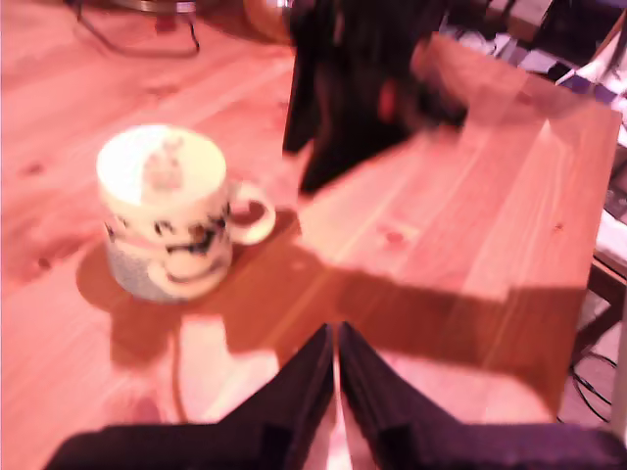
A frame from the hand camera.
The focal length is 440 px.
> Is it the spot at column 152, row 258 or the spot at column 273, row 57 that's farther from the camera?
The spot at column 273, row 57
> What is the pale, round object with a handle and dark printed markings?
A mug.
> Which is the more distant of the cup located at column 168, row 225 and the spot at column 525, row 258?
The spot at column 525, row 258
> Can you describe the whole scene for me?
A light-coloured mug with dark printed markings stands on a wooden table under a strong pinkish-red tint. A blurry black object is near the top, casting shadows along with other things, and part of a shiny metallic item shows at the top left. Dark gripper fingers reach in from the bottom, and some cables are visible beyond the table's right edge.
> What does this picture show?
A pale mug with a printed design sits on a wooden table, with a blurry dark object above the table and dark gripper fingers at the bottom edge.
